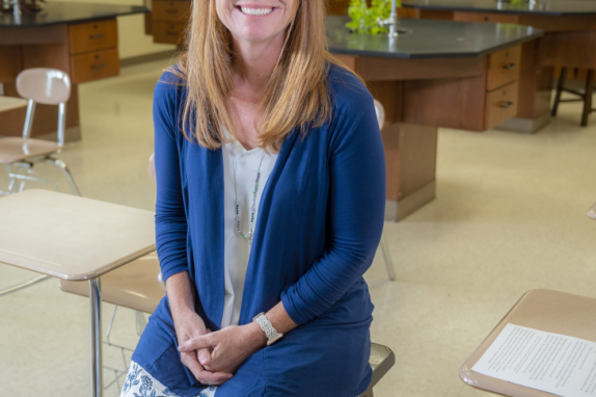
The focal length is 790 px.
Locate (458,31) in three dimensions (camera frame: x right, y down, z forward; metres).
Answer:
(0.88, -0.92, 4.37)

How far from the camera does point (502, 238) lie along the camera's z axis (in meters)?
3.98

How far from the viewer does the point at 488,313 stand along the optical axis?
319 centimetres

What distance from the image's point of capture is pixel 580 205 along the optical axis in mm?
4457

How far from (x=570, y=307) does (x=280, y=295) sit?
2.00 ft

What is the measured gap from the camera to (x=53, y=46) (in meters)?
5.18

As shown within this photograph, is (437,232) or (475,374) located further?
(437,232)

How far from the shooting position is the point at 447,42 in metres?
3.96

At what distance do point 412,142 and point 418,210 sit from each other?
39 centimetres

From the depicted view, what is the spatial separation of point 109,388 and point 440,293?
1.45 metres

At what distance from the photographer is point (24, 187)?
15.2 ft

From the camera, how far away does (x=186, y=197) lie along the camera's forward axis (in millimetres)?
1645

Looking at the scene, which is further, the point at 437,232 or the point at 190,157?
the point at 437,232

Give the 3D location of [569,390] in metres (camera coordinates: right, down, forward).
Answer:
(0.45, 0.32, 1.36)

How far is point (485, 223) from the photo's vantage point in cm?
418

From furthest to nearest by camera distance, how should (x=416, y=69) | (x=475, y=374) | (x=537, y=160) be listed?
(x=537, y=160), (x=416, y=69), (x=475, y=374)

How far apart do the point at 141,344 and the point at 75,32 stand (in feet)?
12.9

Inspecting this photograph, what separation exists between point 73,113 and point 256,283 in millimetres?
4464

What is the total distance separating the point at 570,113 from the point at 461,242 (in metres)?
3.28

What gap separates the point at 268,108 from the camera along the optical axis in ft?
5.08

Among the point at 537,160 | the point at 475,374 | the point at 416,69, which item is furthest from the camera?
the point at 537,160

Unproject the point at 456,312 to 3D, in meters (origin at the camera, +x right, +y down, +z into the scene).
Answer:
(0.62, 0.45, 3.20)

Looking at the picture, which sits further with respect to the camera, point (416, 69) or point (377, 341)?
point (416, 69)
